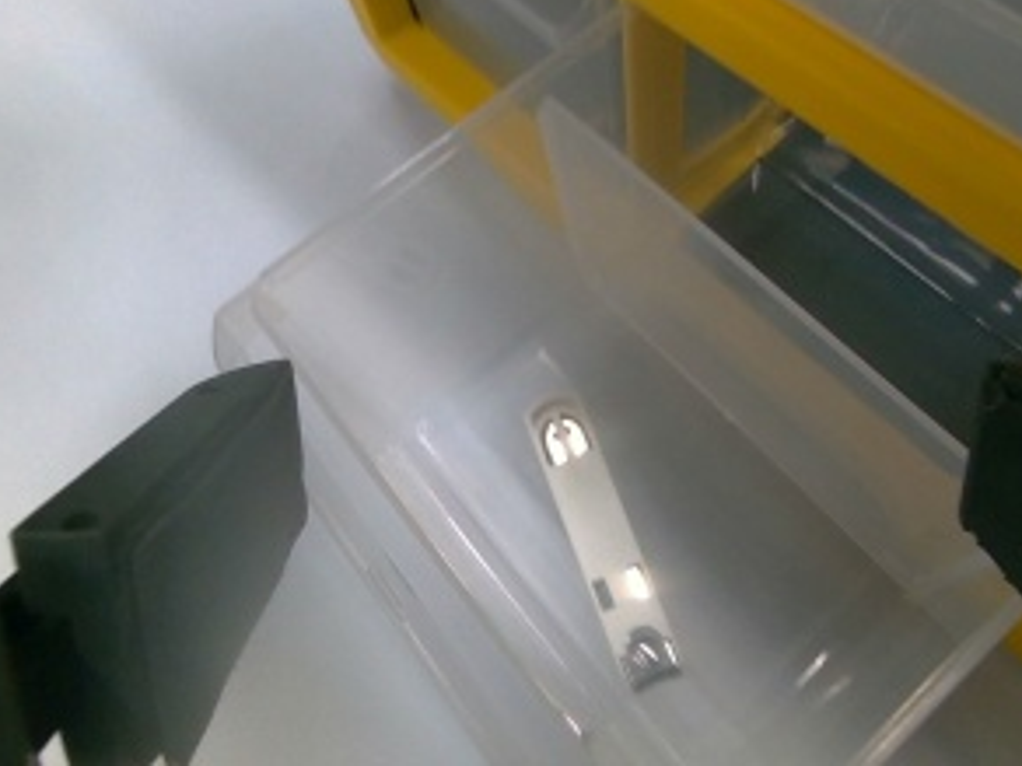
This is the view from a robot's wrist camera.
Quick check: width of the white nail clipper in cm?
1.6 centimetres
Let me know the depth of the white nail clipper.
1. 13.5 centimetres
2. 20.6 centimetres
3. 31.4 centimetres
2
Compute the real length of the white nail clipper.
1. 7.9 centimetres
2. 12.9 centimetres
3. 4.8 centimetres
1
